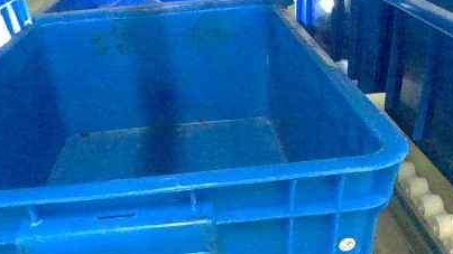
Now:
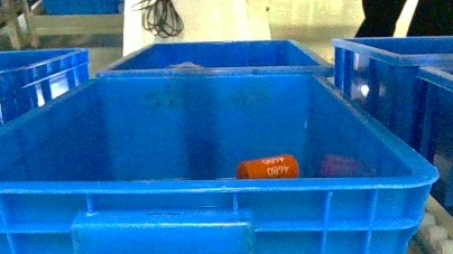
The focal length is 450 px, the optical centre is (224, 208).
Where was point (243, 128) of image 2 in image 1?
[201, 69]
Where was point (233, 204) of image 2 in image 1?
[191, 200]
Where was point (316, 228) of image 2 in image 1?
[282, 215]
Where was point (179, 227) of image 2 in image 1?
[135, 231]
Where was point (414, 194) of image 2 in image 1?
[383, 171]
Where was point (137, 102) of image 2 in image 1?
[82, 48]
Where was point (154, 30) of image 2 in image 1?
out of view
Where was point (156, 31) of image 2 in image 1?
out of view
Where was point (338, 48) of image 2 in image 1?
out of view
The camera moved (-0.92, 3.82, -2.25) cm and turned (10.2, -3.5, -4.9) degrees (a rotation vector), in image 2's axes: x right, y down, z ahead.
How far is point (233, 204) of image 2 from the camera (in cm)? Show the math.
In image 1: (191, 200)
Lens distortion: small
With the camera's turn undone = (191, 200) rotated by (-10.2, 3.5, 4.9) degrees = (216, 279)
Parallax in y = 279 - 204 = 75 px
Pixels from centre = 279 - 208 = 71 px
Depth = (focal length * move down - pixels from centre * move ahead) / parallax = (450 * 3.82 - 71 * (-2.25)) / 75 = (1719 - (-159.75)) / 75 = 1878.75 / 75 = 25.1 cm
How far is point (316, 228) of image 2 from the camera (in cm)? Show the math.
In image 1: (282, 215)
Lens distortion: small
With the camera's turn undone = (282, 215) rotated by (-10.2, 3.5, 4.9) degrees = (307, 303)
Parallax in y = 303 - 228 = 75 px
Pixels from centre = 303 - 208 = 95 px
Depth = (focal length * move down - pixels from centre * move ahead) / parallax = (450 * 3.82 - 95 * (-2.25)) / 75 = (1719 - (-213.75)) / 75 = 1932.75 / 75 = 25.8 cm
